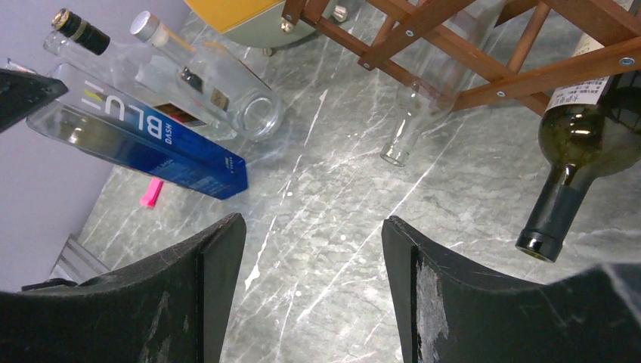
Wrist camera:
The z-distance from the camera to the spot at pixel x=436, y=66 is 33.7 cm.
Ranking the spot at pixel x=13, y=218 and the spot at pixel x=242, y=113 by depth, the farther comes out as the spot at pixel x=13, y=218.
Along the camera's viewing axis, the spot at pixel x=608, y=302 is 3.4 cm out.
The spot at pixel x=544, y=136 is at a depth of 27.7 cm.
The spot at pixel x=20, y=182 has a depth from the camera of 64.3 cm.
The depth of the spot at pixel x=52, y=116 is 32.3 cm.
